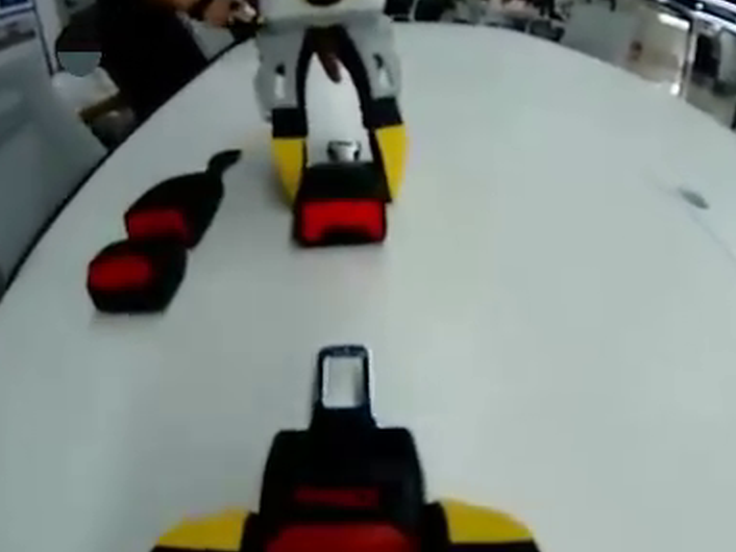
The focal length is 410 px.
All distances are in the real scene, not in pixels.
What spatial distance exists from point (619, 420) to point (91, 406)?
23.6 centimetres

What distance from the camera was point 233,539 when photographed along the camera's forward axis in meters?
0.075

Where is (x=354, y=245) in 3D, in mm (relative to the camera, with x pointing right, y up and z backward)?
(-7, 17, -230)

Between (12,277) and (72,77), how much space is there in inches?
69.83

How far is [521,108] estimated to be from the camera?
1.499 ft

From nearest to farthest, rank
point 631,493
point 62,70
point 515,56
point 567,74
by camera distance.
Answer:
point 631,493 < point 567,74 < point 515,56 < point 62,70

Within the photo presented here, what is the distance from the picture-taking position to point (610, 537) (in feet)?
0.341

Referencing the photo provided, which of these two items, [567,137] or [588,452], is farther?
[567,137]

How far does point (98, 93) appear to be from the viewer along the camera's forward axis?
141.6 cm

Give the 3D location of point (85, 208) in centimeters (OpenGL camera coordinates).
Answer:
(-25.6, 7.2, -30.6)

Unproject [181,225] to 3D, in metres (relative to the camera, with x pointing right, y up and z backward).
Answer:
(-0.107, 0.032, -0.217)

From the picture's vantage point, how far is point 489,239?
23.4 cm

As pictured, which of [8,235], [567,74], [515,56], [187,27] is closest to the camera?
[8,235]

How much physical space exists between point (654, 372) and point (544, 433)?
7.5cm

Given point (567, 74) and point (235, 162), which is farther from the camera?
point (567, 74)

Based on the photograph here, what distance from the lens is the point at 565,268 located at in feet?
0.706

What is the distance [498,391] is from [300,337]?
3.52 inches

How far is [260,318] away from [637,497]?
185 mm

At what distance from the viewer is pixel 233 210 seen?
0.269 m

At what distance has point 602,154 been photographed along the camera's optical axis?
14.01 inches

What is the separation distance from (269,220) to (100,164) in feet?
0.997

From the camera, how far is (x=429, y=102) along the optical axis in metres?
0.455

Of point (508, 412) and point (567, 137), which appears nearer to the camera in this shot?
point (508, 412)
